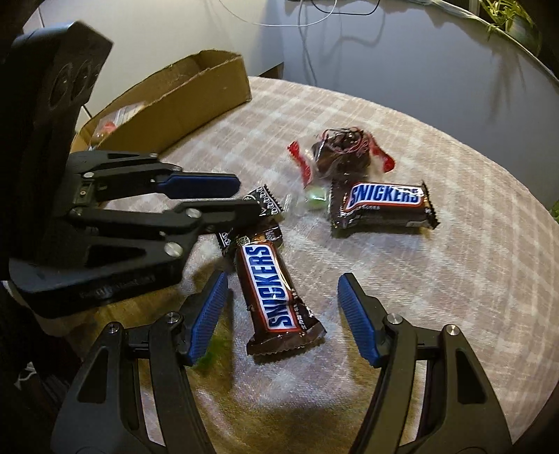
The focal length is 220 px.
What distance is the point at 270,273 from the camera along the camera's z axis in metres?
0.116

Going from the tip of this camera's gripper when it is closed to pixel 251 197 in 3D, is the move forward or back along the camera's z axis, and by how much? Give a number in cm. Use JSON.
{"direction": "forward", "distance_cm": 2.9}

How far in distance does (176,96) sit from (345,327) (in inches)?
9.91

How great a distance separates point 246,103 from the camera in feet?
0.805

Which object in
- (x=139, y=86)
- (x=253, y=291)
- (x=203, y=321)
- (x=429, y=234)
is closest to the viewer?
(x=203, y=321)

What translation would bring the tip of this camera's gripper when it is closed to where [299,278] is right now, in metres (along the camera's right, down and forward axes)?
(0.011, 0.000, 0.003)

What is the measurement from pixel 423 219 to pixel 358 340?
0.094m

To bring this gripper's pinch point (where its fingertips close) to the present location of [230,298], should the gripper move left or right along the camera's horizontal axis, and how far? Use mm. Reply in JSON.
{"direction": "left", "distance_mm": 33}

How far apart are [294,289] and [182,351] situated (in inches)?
2.69

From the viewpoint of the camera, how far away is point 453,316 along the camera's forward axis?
0.327ft

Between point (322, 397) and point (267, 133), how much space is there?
226 millimetres

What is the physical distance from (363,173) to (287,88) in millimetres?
182

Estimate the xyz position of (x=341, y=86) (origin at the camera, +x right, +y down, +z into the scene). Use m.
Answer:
(0.204, -0.444, 0.596)

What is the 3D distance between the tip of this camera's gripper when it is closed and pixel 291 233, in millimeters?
34

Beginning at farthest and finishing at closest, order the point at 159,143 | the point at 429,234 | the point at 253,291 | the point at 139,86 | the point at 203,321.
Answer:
the point at 139,86, the point at 159,143, the point at 429,234, the point at 253,291, the point at 203,321

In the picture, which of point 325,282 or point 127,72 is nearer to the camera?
point 325,282

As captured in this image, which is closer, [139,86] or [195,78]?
[195,78]

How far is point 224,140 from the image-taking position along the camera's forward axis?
210 mm

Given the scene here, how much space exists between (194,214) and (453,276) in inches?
6.78

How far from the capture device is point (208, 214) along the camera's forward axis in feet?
0.365

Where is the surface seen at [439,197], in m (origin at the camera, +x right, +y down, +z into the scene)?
(0.135, -0.019, 0.145)

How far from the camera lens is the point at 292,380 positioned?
0.098 m

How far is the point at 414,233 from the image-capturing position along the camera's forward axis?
0.135m

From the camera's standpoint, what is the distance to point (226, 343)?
114 millimetres

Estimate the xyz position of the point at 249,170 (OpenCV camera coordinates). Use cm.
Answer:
(-2.7, -4.3, 18.3)

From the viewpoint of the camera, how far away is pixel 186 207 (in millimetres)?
102
